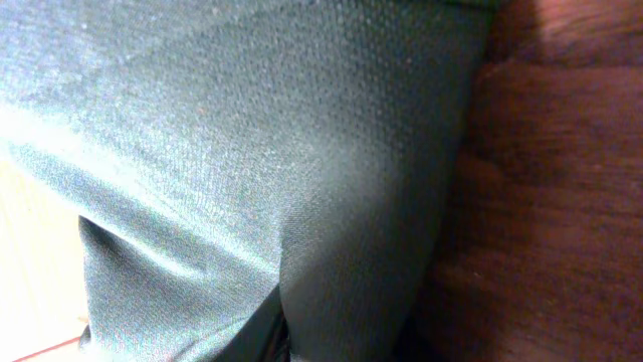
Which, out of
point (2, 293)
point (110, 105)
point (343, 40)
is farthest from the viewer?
point (2, 293)

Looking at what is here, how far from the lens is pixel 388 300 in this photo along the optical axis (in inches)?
2.76

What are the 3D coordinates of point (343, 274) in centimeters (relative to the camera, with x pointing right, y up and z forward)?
(0.4, -2.0, 7.0)

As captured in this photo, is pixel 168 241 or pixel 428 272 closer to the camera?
pixel 428 272

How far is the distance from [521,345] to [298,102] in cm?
6.3

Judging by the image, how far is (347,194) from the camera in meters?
0.067

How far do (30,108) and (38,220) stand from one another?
1.442 ft

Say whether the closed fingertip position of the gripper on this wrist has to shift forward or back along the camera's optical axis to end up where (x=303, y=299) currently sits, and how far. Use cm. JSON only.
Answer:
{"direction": "back", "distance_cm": 2.1}

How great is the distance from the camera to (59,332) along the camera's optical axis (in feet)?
1.507

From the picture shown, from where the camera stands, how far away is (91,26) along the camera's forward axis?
0.080 metres

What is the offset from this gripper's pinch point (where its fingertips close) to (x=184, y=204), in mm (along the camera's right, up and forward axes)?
(-40, 27, 1)

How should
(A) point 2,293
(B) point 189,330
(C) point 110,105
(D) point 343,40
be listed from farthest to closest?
(A) point 2,293, (B) point 189,330, (C) point 110,105, (D) point 343,40

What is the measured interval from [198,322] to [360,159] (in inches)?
3.62

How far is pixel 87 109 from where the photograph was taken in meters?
0.094

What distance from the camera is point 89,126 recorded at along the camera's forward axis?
9.7cm

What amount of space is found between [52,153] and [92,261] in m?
0.044

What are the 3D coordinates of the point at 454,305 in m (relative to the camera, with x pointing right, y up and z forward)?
(0.029, -0.027, 0.071)

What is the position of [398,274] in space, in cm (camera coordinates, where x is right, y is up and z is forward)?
(1.6, -2.0, 6.9)

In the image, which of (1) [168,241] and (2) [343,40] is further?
(1) [168,241]

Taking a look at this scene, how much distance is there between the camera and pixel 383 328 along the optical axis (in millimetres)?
66

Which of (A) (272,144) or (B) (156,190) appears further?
(B) (156,190)

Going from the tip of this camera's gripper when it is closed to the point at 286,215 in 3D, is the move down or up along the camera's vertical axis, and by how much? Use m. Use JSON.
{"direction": "up", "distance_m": 0.026}

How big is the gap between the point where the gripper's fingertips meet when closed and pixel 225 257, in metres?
0.031

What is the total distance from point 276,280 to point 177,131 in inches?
1.89

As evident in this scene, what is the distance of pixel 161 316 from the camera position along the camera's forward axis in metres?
0.122

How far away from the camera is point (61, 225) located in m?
0.442

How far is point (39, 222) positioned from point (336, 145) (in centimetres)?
53.1
